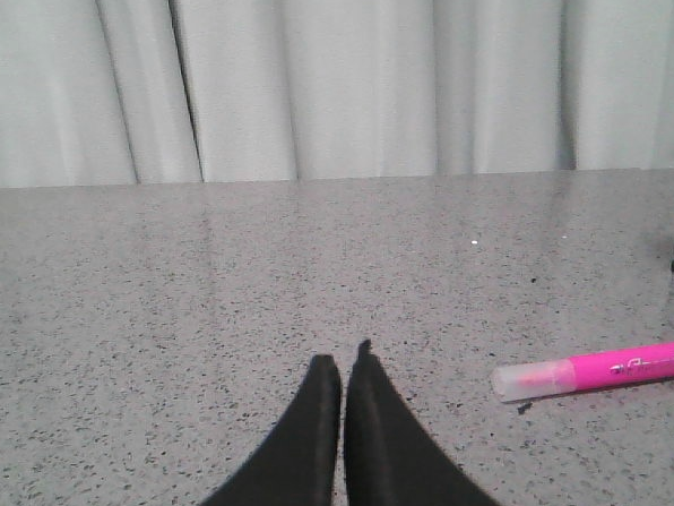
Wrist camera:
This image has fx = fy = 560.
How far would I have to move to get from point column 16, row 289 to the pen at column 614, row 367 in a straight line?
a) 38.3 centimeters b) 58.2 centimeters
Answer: a)
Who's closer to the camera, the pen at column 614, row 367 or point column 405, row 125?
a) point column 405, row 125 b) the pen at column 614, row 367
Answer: b)
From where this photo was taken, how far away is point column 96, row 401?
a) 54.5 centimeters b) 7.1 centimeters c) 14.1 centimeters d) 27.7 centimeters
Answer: d)
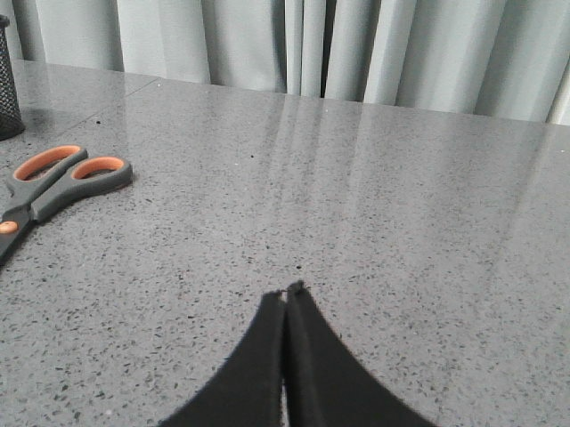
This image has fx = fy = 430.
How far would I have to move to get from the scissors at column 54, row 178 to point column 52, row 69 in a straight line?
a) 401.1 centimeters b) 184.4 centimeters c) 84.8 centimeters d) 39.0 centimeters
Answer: d)
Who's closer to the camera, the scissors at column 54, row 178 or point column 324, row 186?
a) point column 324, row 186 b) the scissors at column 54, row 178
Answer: b)
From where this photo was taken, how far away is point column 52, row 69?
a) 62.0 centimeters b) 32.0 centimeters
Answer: a)
